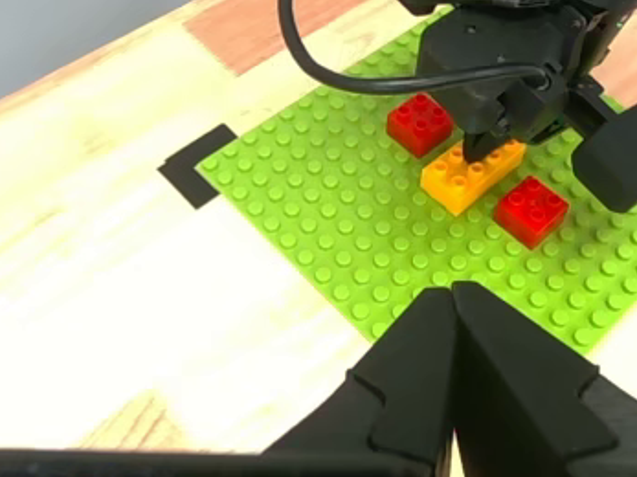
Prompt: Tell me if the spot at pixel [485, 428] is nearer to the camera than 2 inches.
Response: no

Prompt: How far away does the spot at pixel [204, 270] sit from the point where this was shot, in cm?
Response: 43.5 centimetres

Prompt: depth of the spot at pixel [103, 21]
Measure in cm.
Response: 117.3 centimetres

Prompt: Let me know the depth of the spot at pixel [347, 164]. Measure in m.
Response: 0.468 metres

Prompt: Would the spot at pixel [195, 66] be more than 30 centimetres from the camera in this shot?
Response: yes

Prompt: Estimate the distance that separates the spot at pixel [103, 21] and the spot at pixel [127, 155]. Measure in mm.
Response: 780 millimetres

